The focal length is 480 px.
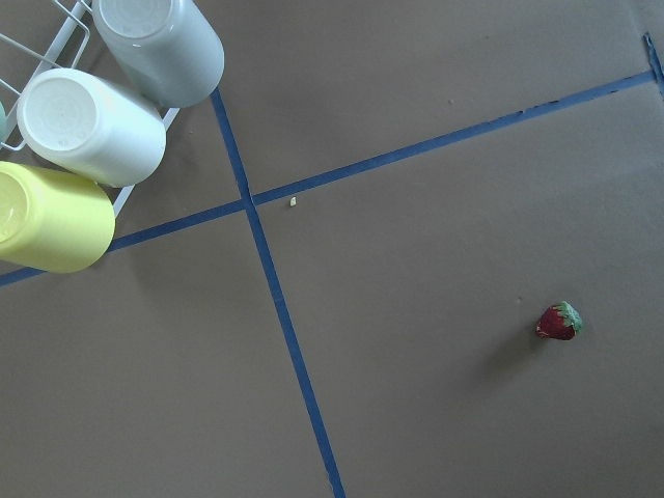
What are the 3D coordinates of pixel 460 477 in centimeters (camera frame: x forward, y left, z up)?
(42.0, -11.1, -19.7)

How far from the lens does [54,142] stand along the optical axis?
0.286 meters

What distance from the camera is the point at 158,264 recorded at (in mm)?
434

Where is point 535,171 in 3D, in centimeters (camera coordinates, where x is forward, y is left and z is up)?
(43.8, -18.5, 7.3)

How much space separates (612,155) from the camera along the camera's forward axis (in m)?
0.439

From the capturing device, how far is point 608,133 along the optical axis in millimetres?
441

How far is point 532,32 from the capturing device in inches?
17.61

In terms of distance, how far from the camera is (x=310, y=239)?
17.13 inches

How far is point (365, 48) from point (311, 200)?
151 millimetres

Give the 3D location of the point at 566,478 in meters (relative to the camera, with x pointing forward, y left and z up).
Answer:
(0.420, -0.205, -0.198)

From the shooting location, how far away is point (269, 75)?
44.5 cm

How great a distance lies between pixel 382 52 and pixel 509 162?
15.5cm

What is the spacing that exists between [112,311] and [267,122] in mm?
220

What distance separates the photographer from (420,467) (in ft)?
1.381

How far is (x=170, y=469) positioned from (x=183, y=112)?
0.319 m

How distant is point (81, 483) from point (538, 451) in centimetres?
40.2

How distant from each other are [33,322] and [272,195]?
241mm

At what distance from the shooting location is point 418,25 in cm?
44.8
